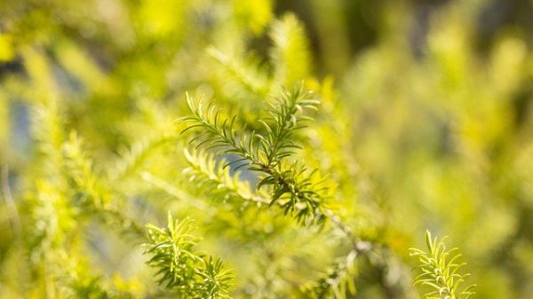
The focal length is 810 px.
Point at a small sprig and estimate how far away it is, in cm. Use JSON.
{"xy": [266, 152], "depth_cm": 34.9}
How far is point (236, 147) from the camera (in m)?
0.35
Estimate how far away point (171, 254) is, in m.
0.36
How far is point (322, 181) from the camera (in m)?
0.38
